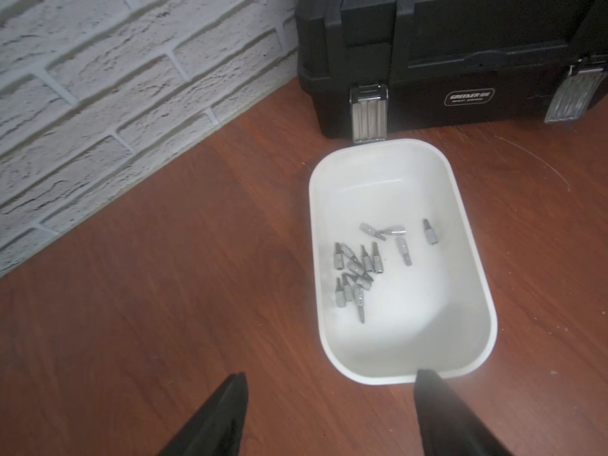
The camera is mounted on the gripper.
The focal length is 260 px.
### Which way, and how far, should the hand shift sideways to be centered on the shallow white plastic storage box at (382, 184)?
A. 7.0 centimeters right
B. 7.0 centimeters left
A. 7.0 centimeters right

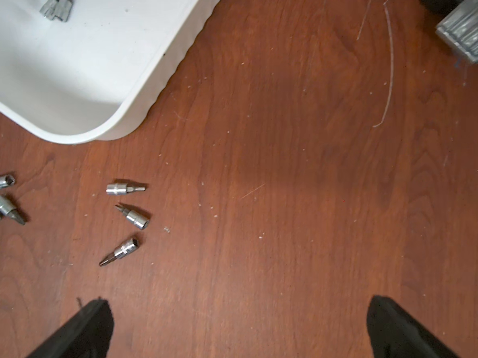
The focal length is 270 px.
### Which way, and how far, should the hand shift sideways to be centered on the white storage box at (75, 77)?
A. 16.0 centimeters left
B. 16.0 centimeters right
A. 16.0 centimeters left

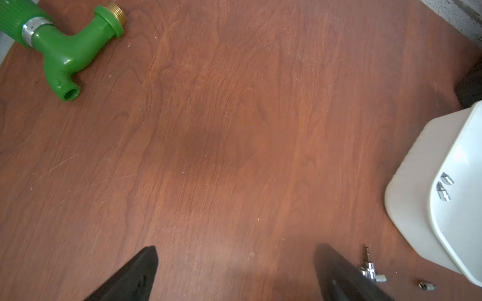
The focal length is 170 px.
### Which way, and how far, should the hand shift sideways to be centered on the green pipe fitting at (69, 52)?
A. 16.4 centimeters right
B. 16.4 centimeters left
B. 16.4 centimeters left

